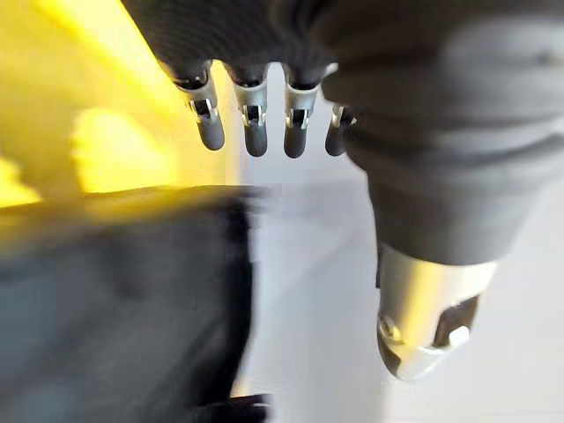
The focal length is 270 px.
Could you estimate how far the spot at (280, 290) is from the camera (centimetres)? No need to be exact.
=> 61 cm
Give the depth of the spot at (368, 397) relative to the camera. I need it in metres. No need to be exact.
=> 0.61 m
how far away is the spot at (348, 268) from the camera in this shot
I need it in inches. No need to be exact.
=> 24 in
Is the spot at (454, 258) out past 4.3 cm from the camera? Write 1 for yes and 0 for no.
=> 1
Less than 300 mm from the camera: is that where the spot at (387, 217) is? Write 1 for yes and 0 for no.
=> 1
